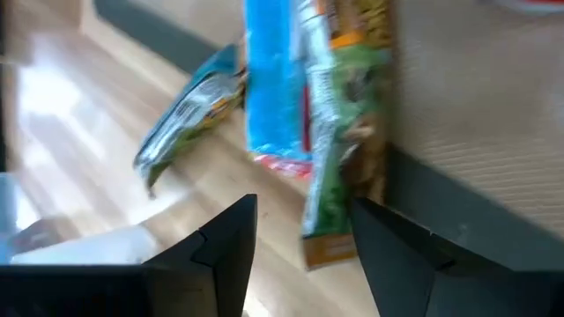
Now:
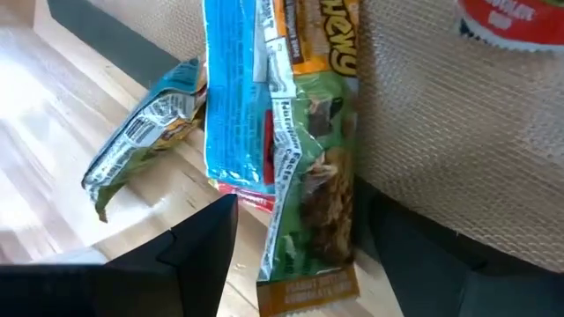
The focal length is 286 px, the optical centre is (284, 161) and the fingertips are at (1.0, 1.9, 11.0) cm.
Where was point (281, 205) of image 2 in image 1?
[321, 166]
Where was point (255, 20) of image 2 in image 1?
[293, 3]
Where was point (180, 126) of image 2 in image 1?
[223, 105]
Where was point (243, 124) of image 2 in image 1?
[283, 97]
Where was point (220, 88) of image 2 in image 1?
[261, 66]
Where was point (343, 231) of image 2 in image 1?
[377, 189]
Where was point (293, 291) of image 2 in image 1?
[333, 245]
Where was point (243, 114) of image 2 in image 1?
[283, 88]
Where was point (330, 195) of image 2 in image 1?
[365, 155]
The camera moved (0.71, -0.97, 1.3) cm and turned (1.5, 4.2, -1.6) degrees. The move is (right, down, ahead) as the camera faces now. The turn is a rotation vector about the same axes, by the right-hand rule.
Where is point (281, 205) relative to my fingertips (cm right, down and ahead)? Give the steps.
Match in image 1: (321, 166)
Lens distortion: small
Without the rotation = (321, 166) rotated by (-1.5, -4.2, 1.6) degrees = (300, 174)
Shift in y = 174 - 205 = -31 px
Pixels from centre = 174 - 161 = 13 px
Depth = (focal length × move down - pixels from centre × move ahead) / shift = (286 × (-0.97) - 13 × 1.3) / (-31) = (-277.42 - 16.9) / (-31) = -294.32 / (-31) = 9.5 cm
Right of the camera = (x - centre x) × depth / focal length = (281 - 284) × 9.5 / 286 = -0.1 cm
Down from the camera = (y - centre y) × depth / focal length = (205 - 161) × 9.5 / 286 = 1.5 cm
Offset = (right, down, depth) - fingertips = (-0.1, 1.5, 9.5) - (1.0, 1.9, 11.0) = (-1.1, -0.4, -1.5) cm
Would closing now pinch that exact spot? yes
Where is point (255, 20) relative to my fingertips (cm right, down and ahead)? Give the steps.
Match in image 1: (293, 3)
Lens distortion: small
Without the rotation = (293, 3) rotated by (-1.5, -4.2, 1.6) degrees = (276, 13)
Shift in x = 276 - 255 = 21 px
Pixels from centre = 276 - 284 = -8 px
Depth = (focal length × move right - pixels from centre × move ahead) / shift = (286 × 0.71 - (-8) × 1.3) / 21 = (203.06 - (-10.4)) / 21 = 213.46 / 21 = 10.2 cm
Right of the camera = (x - centre x) × depth / focal length = (255 - 284) × 10.2 / 286 = -1.0 cm
Down from the camera = (y - centre y) × depth / focal length = (20 - 161) × 10.2 / 286 = -5.0 cm
Offset = (right, down, depth) - fingertips = (-1.0, -5.0, 10.2) - (1.0, 1.9, 11.0) = (-2.0, -6.9, -0.8) cm
Would closing now pinch that exact spot? no
